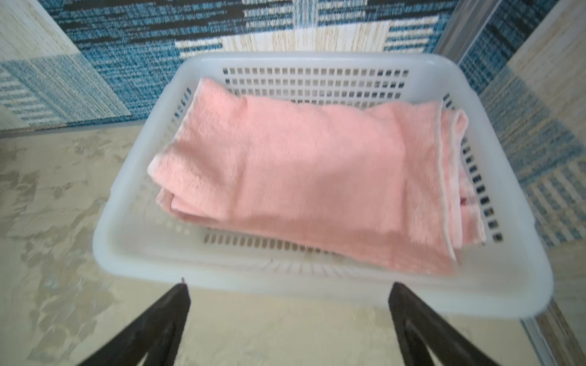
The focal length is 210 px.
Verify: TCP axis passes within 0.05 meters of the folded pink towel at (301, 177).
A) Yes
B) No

A)

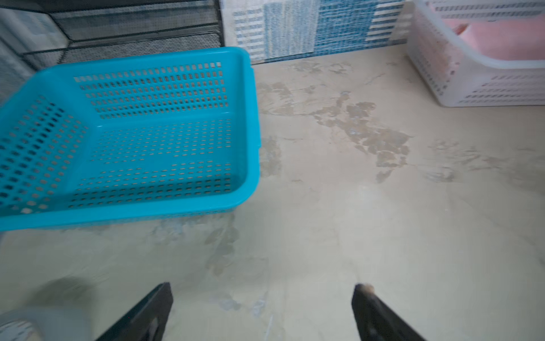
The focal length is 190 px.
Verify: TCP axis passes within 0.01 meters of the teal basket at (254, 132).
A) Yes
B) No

B)

